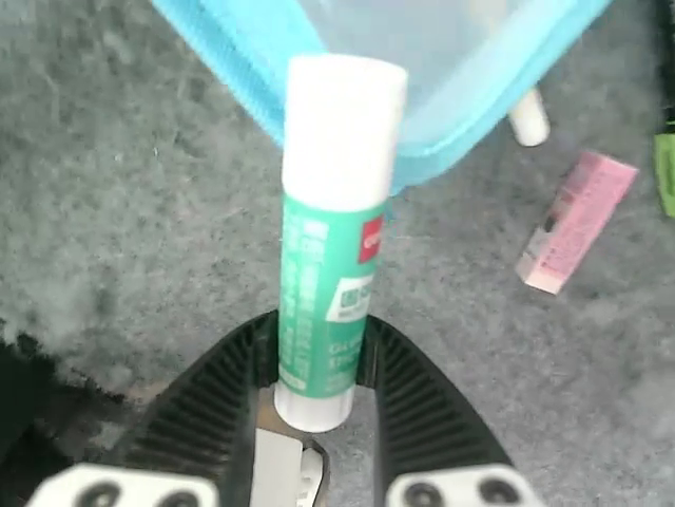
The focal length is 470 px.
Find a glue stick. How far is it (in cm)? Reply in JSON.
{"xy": [345, 100], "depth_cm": 8.4}
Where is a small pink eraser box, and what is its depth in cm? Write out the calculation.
Position in the image: (598, 182)
Edges: (531, 285), (613, 159)
Apparent span = sqrt((613 - 531)^2 + (285 - 159)^2) = 150 px
Real span: about 6.0 cm
Distance = focal length * real span / apparent span = 470 * 6.0 / 150 = 18.8 cm
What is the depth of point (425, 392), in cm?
10.1
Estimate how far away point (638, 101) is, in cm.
18.8
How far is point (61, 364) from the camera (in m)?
0.240
